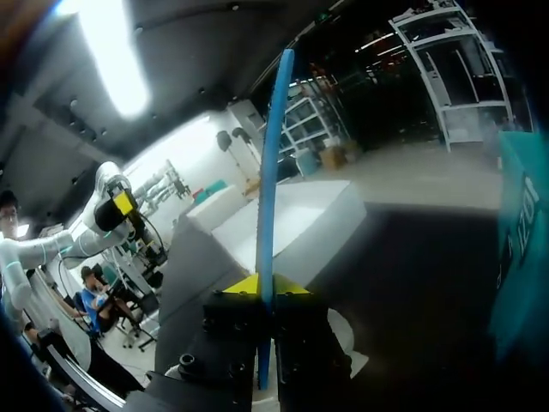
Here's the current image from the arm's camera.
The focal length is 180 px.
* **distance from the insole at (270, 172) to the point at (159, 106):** 4.8 m
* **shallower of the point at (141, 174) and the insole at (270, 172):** the insole at (270, 172)
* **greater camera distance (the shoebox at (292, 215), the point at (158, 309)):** the point at (158, 309)
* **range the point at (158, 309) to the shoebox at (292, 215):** 1.8 m
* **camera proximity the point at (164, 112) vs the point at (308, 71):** the point at (308, 71)
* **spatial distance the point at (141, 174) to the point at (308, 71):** 4.4 m
